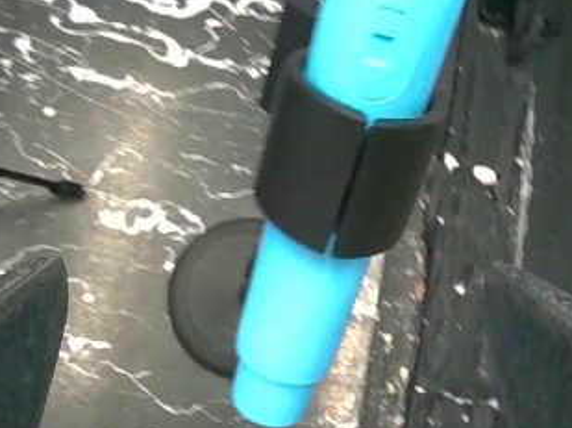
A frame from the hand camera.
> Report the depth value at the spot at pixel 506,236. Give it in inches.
21.5
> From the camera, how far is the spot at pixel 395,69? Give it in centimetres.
17.3
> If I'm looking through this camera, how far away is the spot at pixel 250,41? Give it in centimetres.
55.2
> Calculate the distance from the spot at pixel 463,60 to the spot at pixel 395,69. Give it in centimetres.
43.1
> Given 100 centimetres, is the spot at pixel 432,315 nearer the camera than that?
Yes
